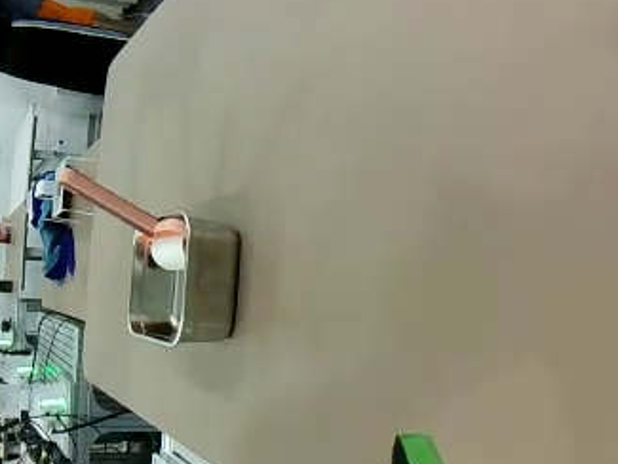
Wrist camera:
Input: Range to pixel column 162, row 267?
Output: ~73.0 centimetres
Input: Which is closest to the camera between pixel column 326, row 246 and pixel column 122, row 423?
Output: Pixel column 326, row 246
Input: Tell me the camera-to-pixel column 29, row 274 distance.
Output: ~384.0 centimetres
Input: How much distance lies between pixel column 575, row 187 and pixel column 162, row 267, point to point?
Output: ~50.2 centimetres
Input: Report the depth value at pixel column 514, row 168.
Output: ~35.9 centimetres
